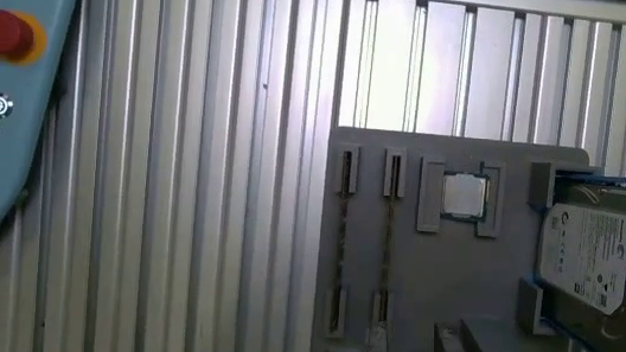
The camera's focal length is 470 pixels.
If a robot used the ram at x=388, y=245's position as its estimate of where the hard drive at x=602, y=270 is, which way would that estimate be off in the image, right or left? Left.
If you trim the photo inward from its left edge, which gets cut off first, the processor chip at x=460, y=197 or the hard drive at x=602, y=270? The processor chip.
